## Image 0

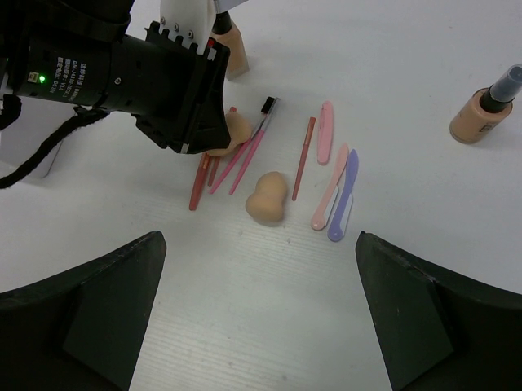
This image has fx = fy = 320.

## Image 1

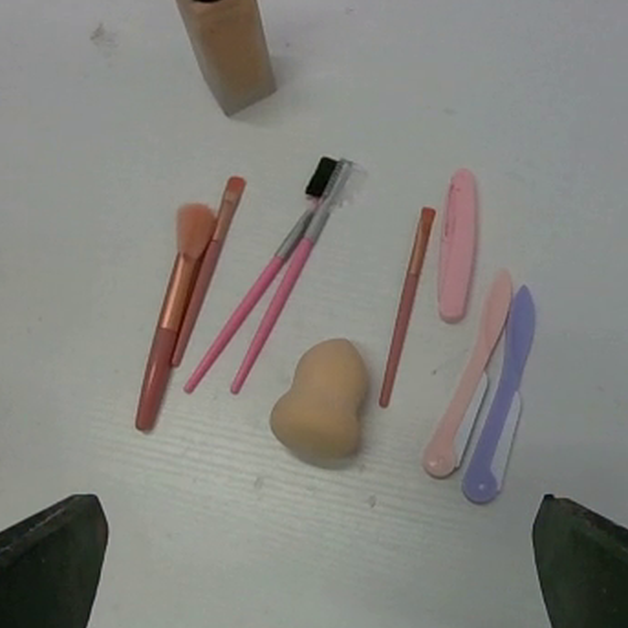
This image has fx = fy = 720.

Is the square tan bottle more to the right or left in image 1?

Left.

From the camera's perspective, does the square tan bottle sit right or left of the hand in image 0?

Right.

